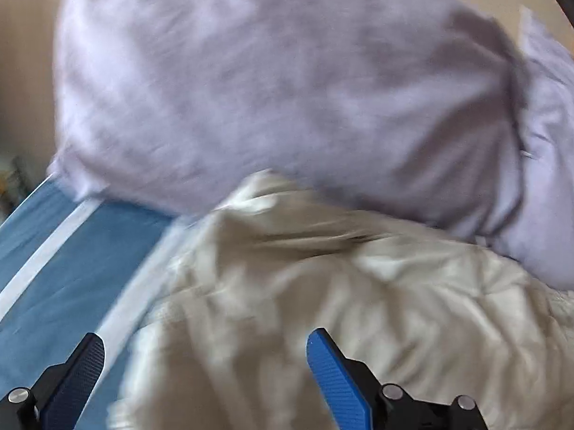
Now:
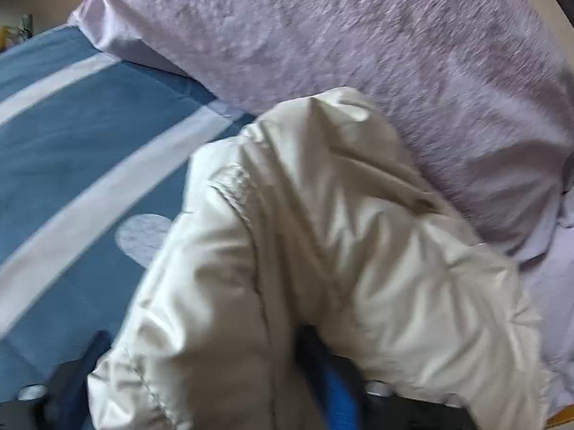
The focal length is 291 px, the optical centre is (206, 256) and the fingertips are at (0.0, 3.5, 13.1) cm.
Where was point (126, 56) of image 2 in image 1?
[103, 198]
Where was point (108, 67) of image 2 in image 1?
[92, 215]
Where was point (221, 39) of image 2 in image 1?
[163, 166]
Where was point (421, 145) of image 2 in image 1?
[342, 184]
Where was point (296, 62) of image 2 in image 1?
[222, 164]
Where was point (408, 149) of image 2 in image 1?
[328, 198]
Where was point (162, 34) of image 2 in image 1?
[121, 177]
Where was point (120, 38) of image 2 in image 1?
[94, 187]
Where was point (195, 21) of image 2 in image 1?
[140, 158]
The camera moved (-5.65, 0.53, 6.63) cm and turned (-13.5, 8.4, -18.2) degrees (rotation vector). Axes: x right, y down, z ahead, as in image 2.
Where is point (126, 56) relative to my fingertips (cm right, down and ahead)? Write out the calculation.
Match in image 1: (103, 198)
Lens distortion: too large to triangulate
Depth: about 22.0 cm
Right of the camera: about -7.6 cm
Down from the camera: about -19.1 cm
From the fingertips = (right, down, depth) - fingertips = (-7.6, -19.1, 22.0) - (0.0, 3.5, 13.1) = (-7.6, -22.6, 8.9) cm
Is that point where the fingertips would close? no
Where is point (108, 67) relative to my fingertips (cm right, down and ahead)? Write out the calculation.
Match in image 1: (92, 215)
Lens distortion: too large to triangulate
Depth: about 22.1 cm
Right of the camera: about -9.3 cm
Down from the camera: about -17.9 cm
From the fingertips = (right, down, depth) - fingertips = (-9.3, -17.9, 22.1) - (0.0, 3.5, 13.1) = (-9.3, -21.4, 9.0) cm
Is that point where the fingertips would close? no
